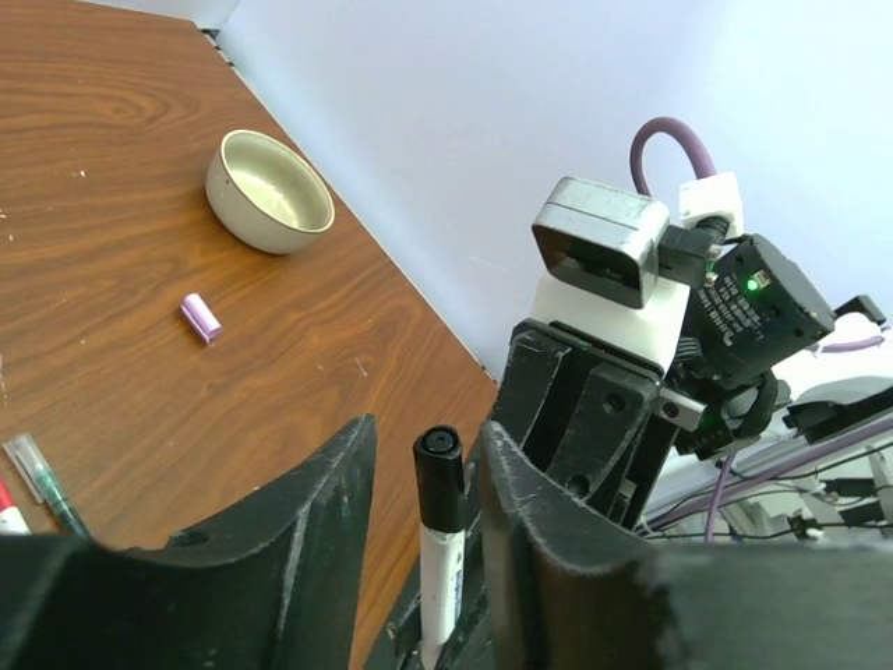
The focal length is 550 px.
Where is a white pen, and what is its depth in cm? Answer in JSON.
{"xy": [438, 473], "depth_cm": 13.6}
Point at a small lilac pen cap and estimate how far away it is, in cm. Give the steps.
Position in the image: (193, 307)
Opposite edges: (186, 298), (215, 337)
Apparent size = √((215 - 186)² + (337 - 298)²) = 49 px
Real size ≈ 4.3 cm
Depth = focal length · real size / apparent size = 550 · 4.3 / 49 = 48.3 cm
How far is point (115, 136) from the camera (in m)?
0.54
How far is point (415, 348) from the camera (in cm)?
74.0
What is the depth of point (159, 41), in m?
0.68
